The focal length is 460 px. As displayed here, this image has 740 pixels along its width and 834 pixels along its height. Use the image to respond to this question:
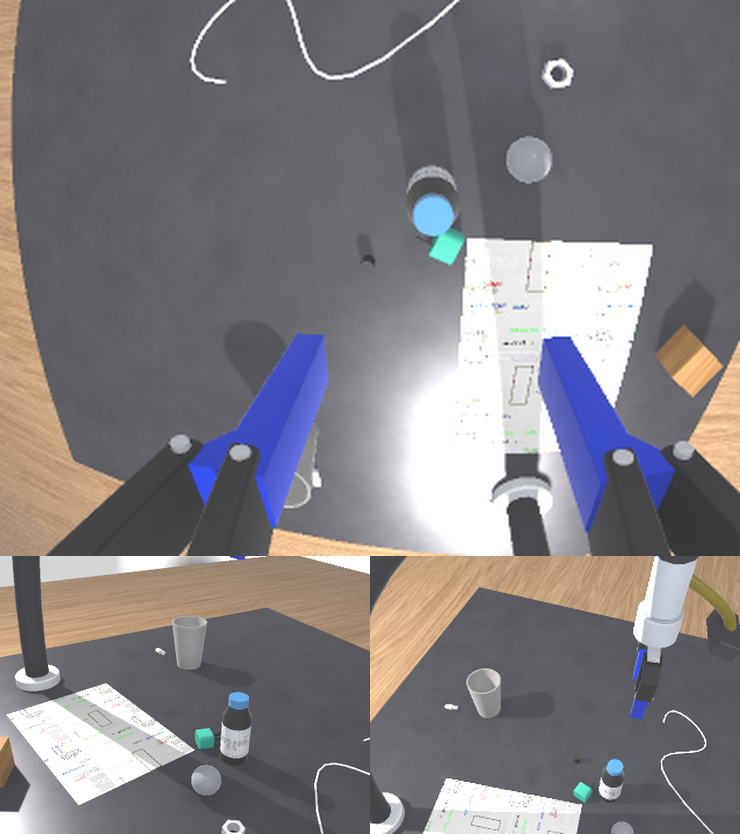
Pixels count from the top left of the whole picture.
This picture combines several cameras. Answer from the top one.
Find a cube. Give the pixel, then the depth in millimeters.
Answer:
[688, 360], 425 millimeters

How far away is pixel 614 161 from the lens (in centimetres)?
40.4

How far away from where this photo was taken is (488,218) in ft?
1.456

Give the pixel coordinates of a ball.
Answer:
(528, 159)

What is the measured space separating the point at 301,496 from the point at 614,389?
40.5cm

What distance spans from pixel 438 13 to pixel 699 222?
361 millimetres

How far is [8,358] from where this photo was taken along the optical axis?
72.59 inches

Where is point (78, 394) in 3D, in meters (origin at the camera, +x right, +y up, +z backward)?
(-0.474, -0.191, -0.625)

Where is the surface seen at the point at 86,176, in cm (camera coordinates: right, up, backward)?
(-35.1, 11.5, -47.9)

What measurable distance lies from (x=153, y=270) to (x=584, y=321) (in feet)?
1.669

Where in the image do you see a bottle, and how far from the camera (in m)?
[432,204], 0.332 m

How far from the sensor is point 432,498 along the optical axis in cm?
61.0

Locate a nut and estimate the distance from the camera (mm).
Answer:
(565, 74), 371 mm

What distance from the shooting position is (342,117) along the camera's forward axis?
1.386 ft

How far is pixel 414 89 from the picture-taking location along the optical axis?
0.404 metres

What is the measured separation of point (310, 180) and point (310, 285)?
114 mm

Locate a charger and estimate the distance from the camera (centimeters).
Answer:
[444,245], 43.4 centimeters

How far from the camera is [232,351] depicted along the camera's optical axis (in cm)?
54.4

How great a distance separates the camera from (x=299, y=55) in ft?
1.322
